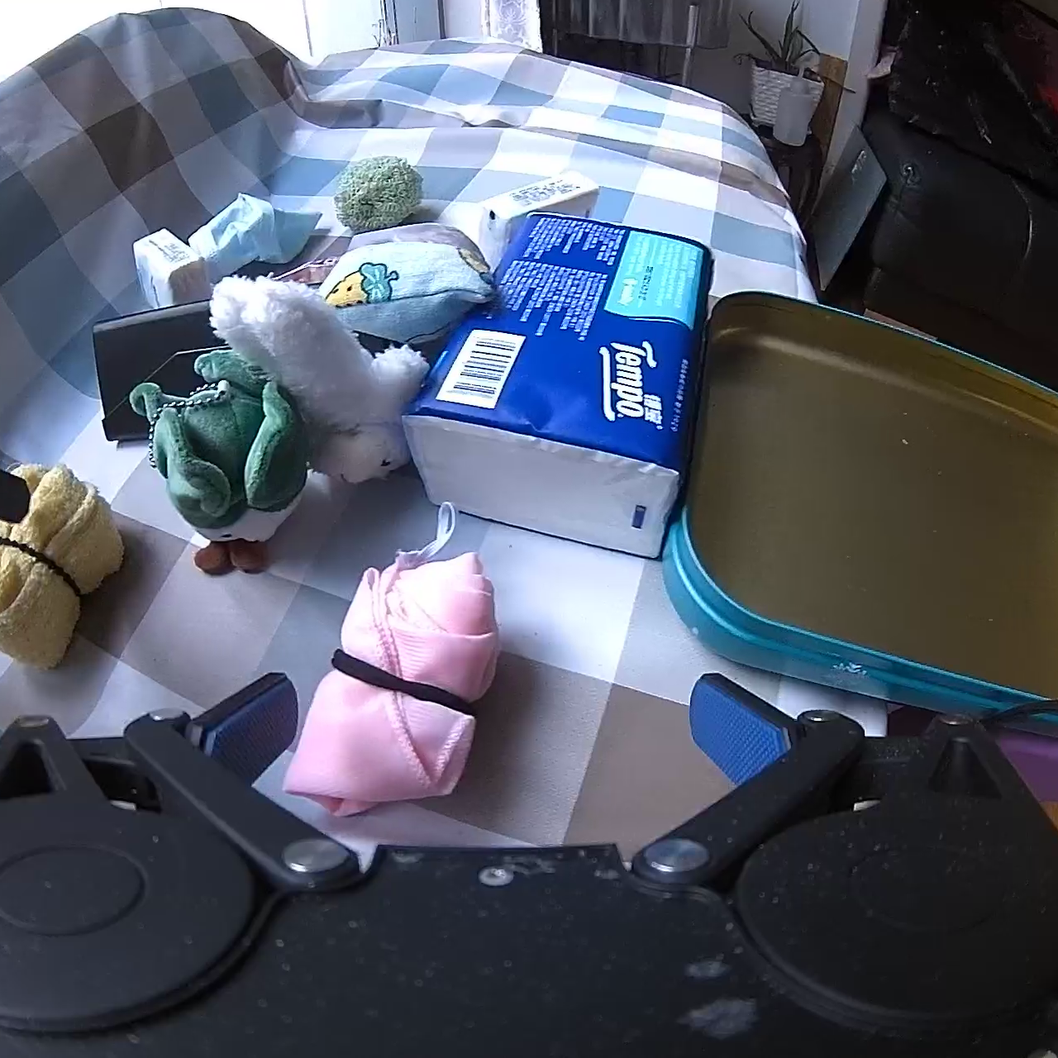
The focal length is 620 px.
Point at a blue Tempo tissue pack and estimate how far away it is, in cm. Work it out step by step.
Position in the image: (566, 371)
Edges: (443, 351), (694, 403)
Apparent span = √((694 − 443)² + (403 − 351)²) = 256 px
True span ≈ 9.5 cm
Depth = focal length × true span ÷ apparent span = 620 × 9.5 ÷ 256 = 23.0 cm
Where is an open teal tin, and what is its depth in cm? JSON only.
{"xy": [898, 497], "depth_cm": 25.2}
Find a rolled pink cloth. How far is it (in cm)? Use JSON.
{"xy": [388, 740], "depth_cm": 16.6}
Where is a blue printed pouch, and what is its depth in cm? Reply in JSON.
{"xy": [409, 290], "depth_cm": 22.8}
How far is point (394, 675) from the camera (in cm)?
17.7
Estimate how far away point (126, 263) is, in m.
0.346
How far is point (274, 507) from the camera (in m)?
0.211
